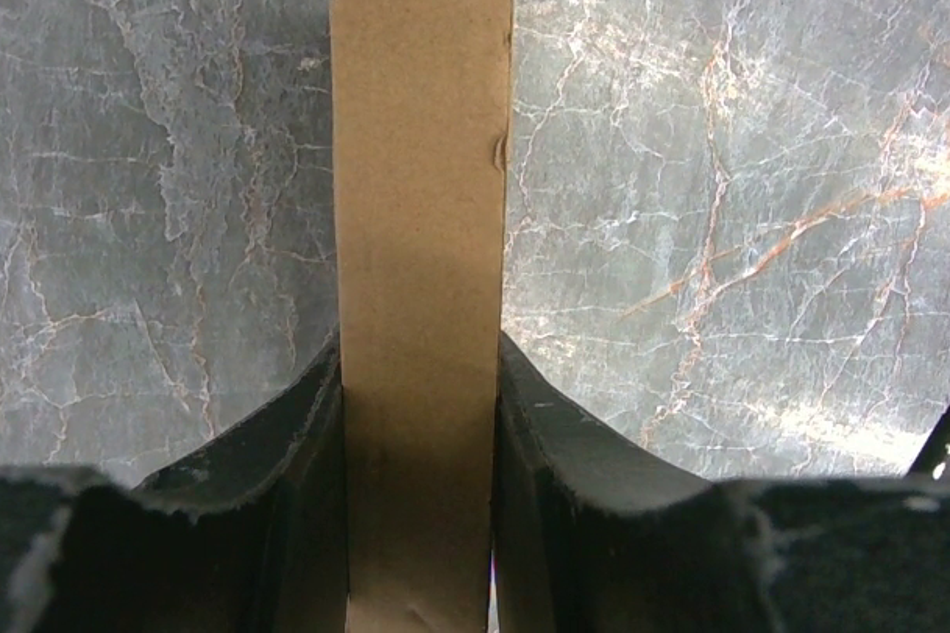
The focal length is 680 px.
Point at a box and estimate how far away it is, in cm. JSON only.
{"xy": [421, 10], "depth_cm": 9.1}
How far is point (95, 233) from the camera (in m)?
0.179
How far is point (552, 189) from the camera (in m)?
0.186
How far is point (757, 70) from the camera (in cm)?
18.2
